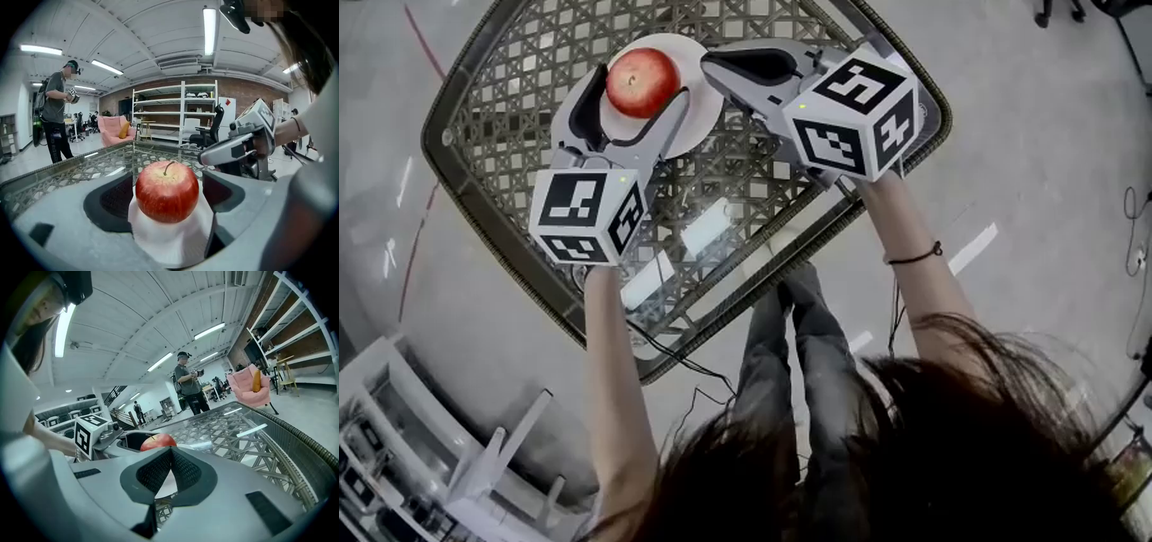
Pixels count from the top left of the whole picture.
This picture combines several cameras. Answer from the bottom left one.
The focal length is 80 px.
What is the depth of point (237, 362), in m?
4.084
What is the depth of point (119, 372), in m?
2.991
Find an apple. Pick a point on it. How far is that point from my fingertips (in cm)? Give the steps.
Where the fingertips would meet: pixel (165, 443), depth ≈ 10.7 cm
Apple: pixel (158, 441), depth ≈ 15.3 cm
Forward = object depth - fingertip depth = 15.3 - 10.7 = 4.6 cm
Right of the fingertips ≈ -1.9 cm
Down from the fingertips ≈ 1.8 cm
Total distance = √(forward² + right² + down²) = √(4.6² + (-1.9)² + 1.8²) = 5.3 cm
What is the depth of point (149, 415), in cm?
500.0
